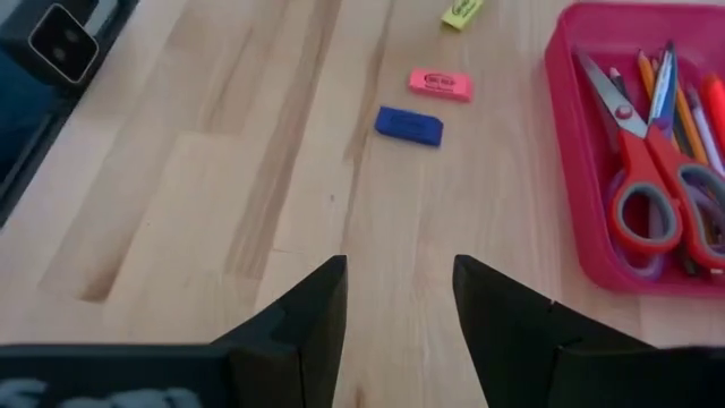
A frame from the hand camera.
Of pixel [591, 56] and pixel [219, 184], the camera is farther from pixel [591, 56].
When pixel [357, 273] and pixel [177, 119] are compared by camera distance, the farther is pixel [177, 119].
The distance between the camera and pixel [207, 200] comes out to 25.5 centimetres.
The image puts pixel [372, 266] at a depth of 23.6 centimetres.
